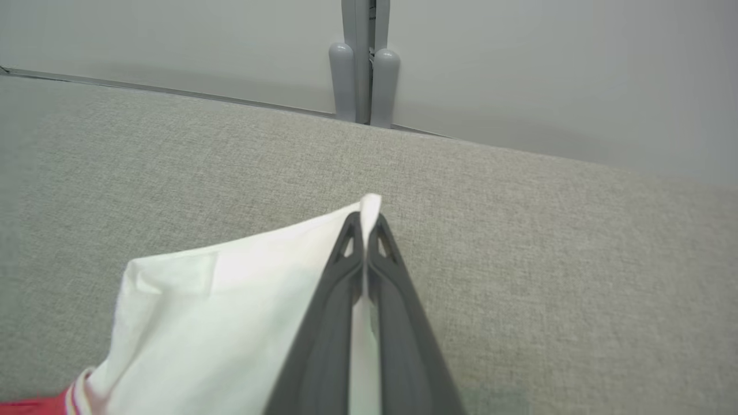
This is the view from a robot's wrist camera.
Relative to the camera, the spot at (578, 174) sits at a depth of 19.5cm.
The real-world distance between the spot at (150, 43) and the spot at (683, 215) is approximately 73.0cm.
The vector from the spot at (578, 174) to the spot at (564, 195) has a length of 2.7cm.
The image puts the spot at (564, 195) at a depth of 18.3cm.
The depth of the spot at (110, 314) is 13.4cm.
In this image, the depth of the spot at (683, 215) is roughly 17.7cm.
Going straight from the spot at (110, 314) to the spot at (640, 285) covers 28.0cm.
